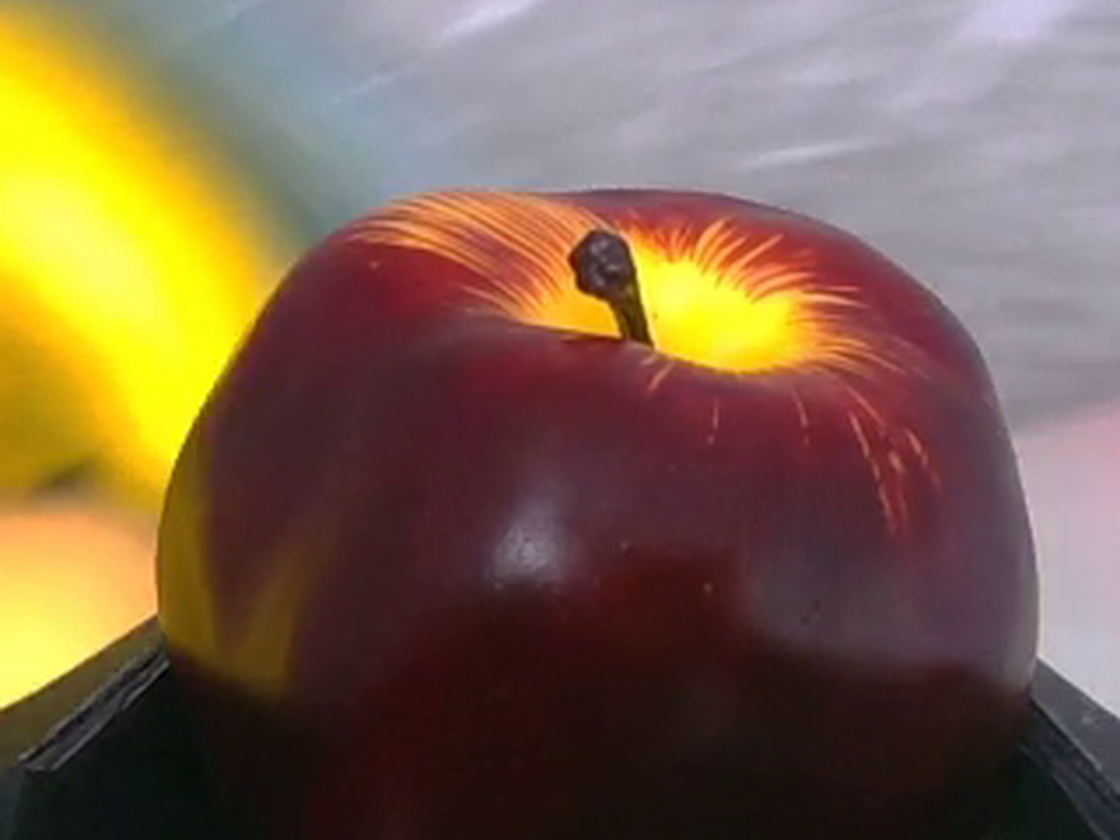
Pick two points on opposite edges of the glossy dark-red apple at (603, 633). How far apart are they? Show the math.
Real size ≈ 7.0 cm
Opposite edges: (169, 633), (1034, 633)
Size in the image = 1034 - 169 = 865 px
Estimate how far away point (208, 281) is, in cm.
28.7
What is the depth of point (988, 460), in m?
0.110
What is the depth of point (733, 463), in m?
0.092
